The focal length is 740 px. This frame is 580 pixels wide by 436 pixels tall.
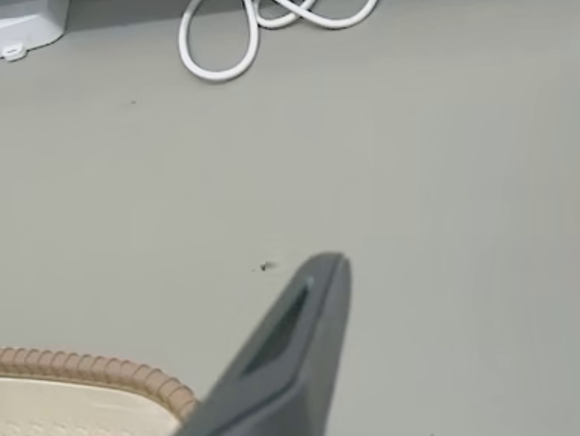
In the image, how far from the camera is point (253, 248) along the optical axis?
56.3 cm

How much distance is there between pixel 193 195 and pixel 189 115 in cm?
9.8

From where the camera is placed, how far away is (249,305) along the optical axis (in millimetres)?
528

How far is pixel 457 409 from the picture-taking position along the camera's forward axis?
0.427 metres

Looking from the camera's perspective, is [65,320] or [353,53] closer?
[65,320]

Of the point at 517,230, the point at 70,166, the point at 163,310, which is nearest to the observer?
the point at 517,230

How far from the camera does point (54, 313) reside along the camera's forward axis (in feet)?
1.927

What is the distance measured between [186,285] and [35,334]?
10.9cm

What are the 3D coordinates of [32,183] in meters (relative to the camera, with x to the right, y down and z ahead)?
(-0.206, -0.028, 0.689)

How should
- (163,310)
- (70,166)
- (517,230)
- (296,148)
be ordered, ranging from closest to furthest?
(517,230)
(163,310)
(296,148)
(70,166)

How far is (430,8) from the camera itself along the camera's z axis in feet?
2.232

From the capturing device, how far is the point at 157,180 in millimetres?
642

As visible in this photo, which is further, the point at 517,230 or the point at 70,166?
the point at 70,166

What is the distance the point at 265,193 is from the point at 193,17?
26.4 cm

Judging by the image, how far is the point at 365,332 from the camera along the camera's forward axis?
485mm

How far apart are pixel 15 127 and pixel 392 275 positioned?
1.337 ft

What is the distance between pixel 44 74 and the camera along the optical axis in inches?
31.12

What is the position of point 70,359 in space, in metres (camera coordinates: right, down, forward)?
(-0.088, 0.059, 0.340)

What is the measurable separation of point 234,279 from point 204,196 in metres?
0.092

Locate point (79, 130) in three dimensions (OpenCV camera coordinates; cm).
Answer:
(-17.7, -7.6, 71.7)

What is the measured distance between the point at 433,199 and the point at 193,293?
0.181 m

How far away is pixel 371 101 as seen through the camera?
62.3cm
